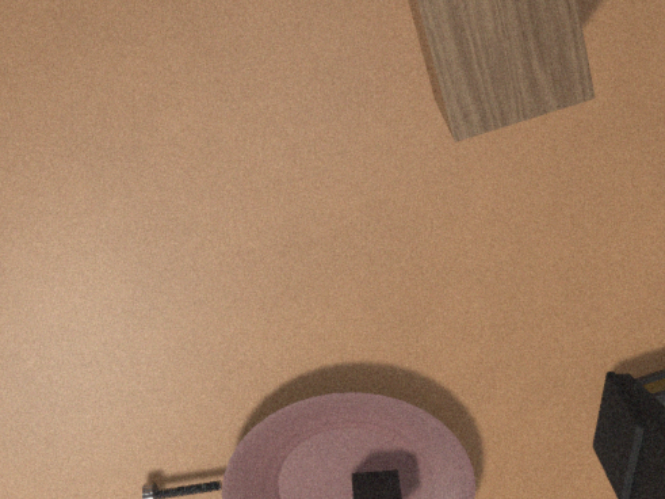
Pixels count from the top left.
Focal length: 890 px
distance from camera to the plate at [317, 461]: 19.3 inches
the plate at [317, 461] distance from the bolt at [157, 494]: 3.6 inches
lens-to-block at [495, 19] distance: 13.2 inches
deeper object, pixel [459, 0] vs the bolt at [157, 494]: the bolt at [157, 494]
